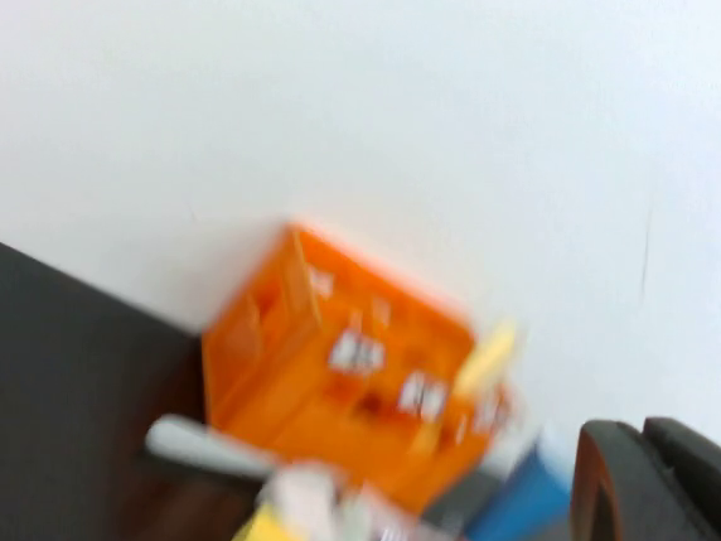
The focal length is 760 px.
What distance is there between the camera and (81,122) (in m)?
0.557

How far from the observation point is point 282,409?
1.790 feet

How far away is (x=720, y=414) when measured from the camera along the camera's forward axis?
90.6cm

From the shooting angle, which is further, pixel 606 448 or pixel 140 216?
pixel 140 216

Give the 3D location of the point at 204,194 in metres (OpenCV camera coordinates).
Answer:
(-0.125, -0.061, 0.609)

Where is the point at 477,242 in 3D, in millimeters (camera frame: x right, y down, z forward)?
(105, -25, 692)

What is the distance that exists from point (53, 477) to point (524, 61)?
44.9cm

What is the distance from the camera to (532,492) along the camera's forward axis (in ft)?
1.959

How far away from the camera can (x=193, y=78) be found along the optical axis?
55.8 cm

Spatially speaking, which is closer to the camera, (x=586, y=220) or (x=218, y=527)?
(x=218, y=527)

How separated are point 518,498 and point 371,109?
1.078 ft

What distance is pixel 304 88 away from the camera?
579mm

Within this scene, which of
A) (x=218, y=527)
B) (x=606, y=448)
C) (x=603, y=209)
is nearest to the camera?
(x=606, y=448)

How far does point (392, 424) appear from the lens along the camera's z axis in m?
0.583

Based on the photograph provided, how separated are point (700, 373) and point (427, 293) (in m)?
0.353

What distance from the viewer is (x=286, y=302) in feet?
1.883

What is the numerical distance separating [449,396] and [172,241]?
258 millimetres

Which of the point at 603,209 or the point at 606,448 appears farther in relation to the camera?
the point at 603,209

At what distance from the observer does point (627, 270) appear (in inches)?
29.30

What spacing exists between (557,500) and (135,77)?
446 mm

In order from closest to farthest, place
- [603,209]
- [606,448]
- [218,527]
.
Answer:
1. [606,448]
2. [218,527]
3. [603,209]

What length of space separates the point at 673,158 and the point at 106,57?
47.7cm

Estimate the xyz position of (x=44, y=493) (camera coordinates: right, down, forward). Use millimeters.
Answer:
(-181, 128, 434)
